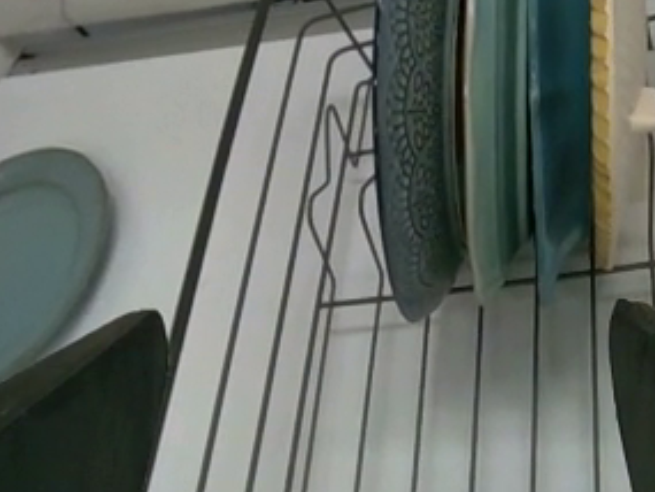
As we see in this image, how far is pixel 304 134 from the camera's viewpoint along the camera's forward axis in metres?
0.643

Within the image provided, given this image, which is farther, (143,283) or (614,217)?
(143,283)

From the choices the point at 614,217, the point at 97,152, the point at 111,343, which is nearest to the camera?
the point at 111,343

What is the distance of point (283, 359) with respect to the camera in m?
0.546

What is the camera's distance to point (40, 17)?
0.873 m

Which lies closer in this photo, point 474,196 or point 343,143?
point 474,196

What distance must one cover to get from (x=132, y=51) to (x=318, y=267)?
344 millimetres

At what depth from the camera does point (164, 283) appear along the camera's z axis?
2.065 ft

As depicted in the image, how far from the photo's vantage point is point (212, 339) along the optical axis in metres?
0.582

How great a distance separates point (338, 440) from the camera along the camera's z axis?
49.8 centimetres

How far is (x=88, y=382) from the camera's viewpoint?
11.9cm

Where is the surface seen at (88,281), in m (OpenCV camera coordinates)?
(-0.165, 0.024, 0.652)

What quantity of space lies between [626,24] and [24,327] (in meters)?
0.493

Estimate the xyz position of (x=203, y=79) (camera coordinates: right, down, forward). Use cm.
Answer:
(-9.8, -13.4, 73.7)

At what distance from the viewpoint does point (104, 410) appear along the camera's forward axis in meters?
0.125

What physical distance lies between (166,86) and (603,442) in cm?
47.7

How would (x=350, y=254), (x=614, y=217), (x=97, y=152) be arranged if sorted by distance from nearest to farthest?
1. (x=614, y=217)
2. (x=350, y=254)
3. (x=97, y=152)

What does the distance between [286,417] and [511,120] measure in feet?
0.795

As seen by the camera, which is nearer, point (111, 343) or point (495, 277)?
point (111, 343)

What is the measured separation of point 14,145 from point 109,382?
2.416ft

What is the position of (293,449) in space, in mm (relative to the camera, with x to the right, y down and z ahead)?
(-18, 110, 504)

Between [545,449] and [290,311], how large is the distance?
189mm

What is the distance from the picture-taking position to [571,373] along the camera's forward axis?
45.1cm
